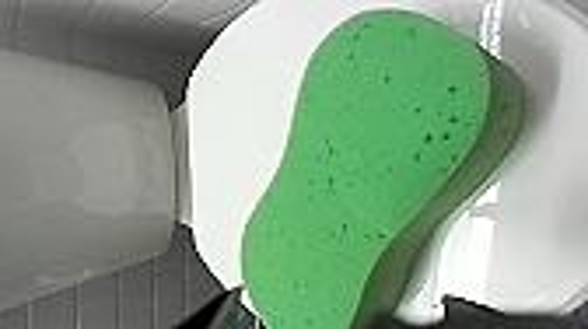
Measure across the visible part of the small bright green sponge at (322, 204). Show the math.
Actual size ≈ 21.6 cm
Edge pixels: (256, 305), (443, 25)
Apparent size = √((443 − 256)² + (305 − 25)²) = 337 px
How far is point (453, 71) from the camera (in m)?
0.143
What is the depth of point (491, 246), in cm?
18.0
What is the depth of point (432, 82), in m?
0.149
